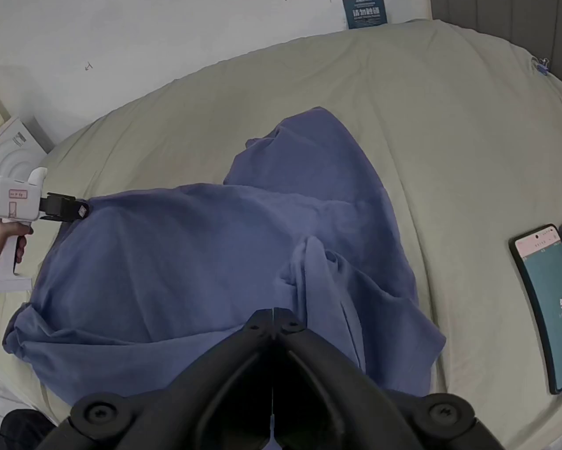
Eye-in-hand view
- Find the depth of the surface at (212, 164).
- 37.1 cm
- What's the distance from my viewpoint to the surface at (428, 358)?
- 14.8 cm
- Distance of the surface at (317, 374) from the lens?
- 6.7 cm
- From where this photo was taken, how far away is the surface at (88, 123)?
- 105.3 cm
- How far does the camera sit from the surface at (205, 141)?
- 42.4 cm
